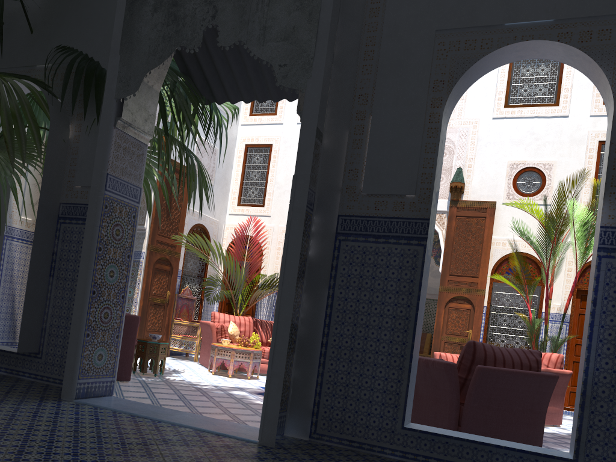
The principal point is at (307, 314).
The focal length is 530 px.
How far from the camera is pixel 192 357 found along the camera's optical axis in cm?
745

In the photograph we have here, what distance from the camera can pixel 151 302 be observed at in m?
6.64

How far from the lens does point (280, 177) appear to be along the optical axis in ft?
25.9

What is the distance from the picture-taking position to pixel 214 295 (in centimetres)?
780

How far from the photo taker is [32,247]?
3112 millimetres

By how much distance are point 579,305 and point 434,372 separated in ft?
13.8

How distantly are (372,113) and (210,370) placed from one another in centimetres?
408

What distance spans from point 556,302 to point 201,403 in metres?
4.70

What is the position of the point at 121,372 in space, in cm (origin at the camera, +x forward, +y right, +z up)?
(417, -147, -46)

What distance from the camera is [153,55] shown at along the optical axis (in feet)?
8.87

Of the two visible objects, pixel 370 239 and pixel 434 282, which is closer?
pixel 370 239

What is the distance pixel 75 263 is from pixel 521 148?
5.69m

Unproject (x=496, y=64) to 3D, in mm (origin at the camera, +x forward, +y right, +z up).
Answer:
(2323, 831, 1100)

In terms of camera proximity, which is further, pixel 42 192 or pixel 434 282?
pixel 434 282

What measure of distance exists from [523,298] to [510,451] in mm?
4123

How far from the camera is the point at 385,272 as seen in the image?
2470mm

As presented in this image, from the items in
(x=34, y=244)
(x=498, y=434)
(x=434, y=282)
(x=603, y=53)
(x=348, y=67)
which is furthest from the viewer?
(x=434, y=282)

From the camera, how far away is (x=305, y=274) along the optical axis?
8.61 feet

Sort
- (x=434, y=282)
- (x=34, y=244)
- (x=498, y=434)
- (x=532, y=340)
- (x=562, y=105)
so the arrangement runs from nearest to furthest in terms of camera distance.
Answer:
1. (x=498, y=434)
2. (x=34, y=244)
3. (x=532, y=340)
4. (x=562, y=105)
5. (x=434, y=282)

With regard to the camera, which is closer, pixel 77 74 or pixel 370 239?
pixel 370 239

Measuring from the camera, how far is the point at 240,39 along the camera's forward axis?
2.52m

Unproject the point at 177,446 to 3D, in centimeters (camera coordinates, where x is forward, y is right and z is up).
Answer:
(211, -52, -53)

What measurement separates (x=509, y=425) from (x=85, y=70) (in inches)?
130
